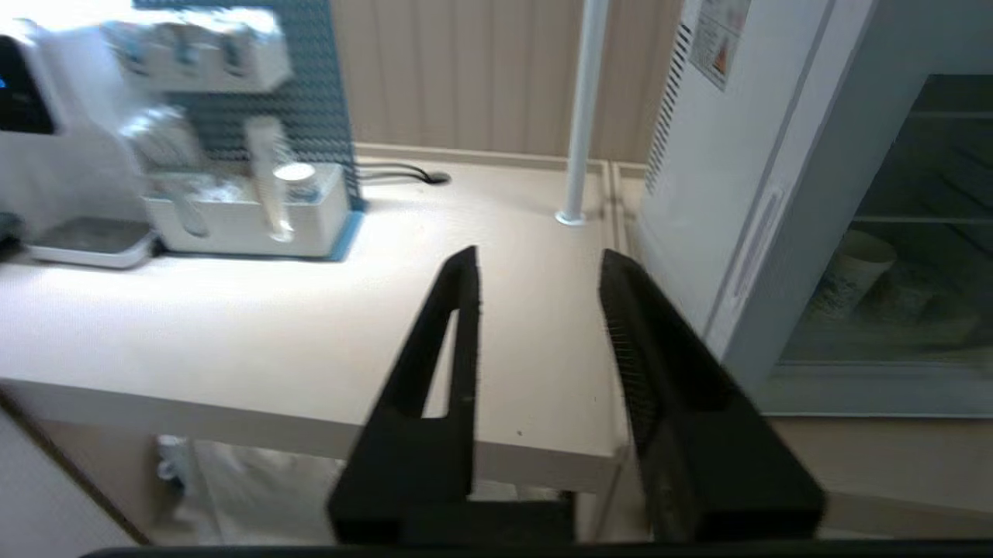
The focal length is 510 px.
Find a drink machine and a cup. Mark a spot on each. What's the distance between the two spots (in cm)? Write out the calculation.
Drink machine: at (46, 154), depth ≈ 78.6 cm
Cup: at (854, 270), depth ≈ 60.2 cm
Gap in the image plane ≈ 113.4 cm
Depth gap = 78.6 − 60.2 = 18.4 cm
Straight-line distance = √(gap in the image plane² + depth gap²) = √(113.4² + 18.4²) = 114.9 cm
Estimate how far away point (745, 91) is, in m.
0.476
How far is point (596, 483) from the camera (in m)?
0.590
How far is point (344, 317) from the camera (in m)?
0.714
